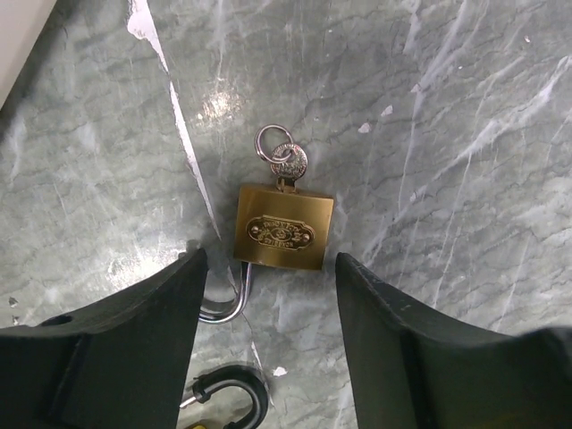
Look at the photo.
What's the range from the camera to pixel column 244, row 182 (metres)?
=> 0.14
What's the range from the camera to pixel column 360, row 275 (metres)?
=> 0.11
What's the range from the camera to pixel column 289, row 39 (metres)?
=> 0.13
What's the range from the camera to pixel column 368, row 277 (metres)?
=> 0.11
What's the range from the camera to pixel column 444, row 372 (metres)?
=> 0.05
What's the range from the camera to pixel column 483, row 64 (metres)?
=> 0.13
